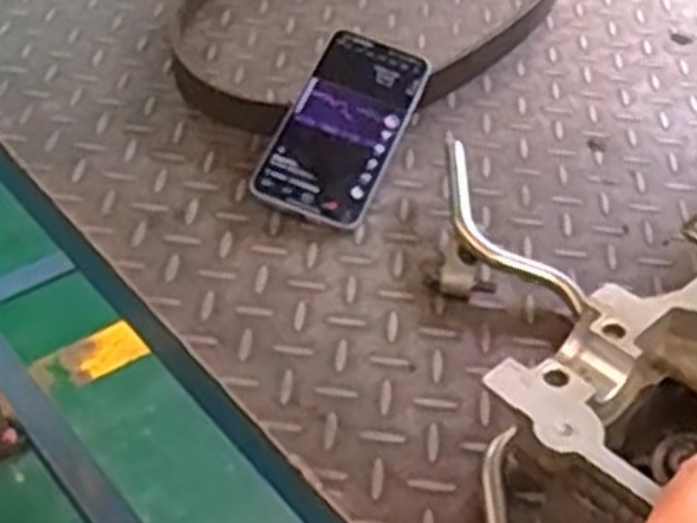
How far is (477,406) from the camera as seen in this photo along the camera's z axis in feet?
1.872

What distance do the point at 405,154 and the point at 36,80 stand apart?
0.275 meters

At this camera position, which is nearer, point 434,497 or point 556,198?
point 434,497

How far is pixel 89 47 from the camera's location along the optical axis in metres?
0.802

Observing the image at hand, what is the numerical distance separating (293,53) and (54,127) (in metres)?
0.186

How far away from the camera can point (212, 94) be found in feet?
2.526

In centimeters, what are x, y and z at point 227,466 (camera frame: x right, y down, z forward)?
(-14.3, 24.5, 127.6)

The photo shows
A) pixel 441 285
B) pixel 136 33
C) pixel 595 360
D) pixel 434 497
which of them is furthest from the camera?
pixel 136 33

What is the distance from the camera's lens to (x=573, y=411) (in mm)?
399

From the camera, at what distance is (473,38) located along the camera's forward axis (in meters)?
0.830

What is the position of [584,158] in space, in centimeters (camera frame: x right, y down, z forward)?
(16.6, -7.3, 72.5)

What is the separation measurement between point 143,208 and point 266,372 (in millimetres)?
159

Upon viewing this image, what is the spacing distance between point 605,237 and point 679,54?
23.5cm

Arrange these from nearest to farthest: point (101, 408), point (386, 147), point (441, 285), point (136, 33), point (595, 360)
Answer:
point (595, 360) < point (441, 285) < point (386, 147) < point (136, 33) < point (101, 408)

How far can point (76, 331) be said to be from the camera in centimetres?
141.5

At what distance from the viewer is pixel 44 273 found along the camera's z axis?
48.69 inches

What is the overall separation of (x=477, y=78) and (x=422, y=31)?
0.072 meters

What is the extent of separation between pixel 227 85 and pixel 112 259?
188 millimetres

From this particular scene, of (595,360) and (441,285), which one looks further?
(441,285)

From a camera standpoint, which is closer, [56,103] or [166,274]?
[166,274]

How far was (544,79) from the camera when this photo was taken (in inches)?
31.10

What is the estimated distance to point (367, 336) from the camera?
608mm

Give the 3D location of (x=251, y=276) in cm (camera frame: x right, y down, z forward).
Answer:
(-5.8, 0.9, 63.7)
